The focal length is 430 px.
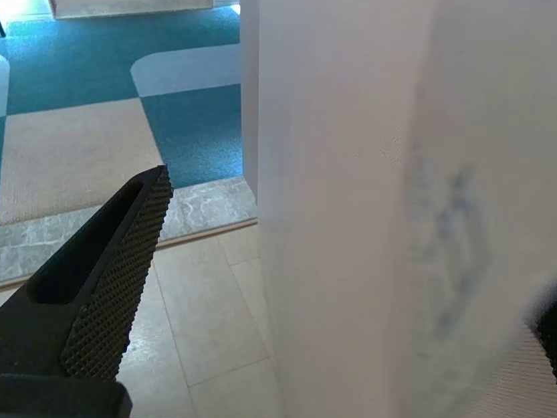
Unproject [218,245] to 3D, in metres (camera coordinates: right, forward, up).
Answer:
(-0.178, 1.301, -0.108)

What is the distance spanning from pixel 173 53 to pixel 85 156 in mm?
959

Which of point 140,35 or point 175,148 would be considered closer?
point 175,148

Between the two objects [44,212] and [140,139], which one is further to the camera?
[140,139]

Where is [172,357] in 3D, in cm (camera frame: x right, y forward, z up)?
(-25.1, 103.5, -35.2)

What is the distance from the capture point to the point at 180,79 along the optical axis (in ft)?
6.853

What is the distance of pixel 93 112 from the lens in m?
1.843

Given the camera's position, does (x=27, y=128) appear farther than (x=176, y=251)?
Yes

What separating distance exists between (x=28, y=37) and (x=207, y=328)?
2.163 metres

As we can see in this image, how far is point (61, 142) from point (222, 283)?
0.938 m

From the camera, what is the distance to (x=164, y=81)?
2072 mm

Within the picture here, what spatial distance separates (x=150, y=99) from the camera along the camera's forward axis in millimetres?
1935

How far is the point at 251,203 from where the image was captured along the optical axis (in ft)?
4.660

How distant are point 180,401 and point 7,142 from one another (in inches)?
50.03

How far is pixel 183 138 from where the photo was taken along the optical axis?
171.3 cm

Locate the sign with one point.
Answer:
(468,200)

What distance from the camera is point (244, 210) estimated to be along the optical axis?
1.395 m

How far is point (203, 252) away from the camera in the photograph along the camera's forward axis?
50.28 inches
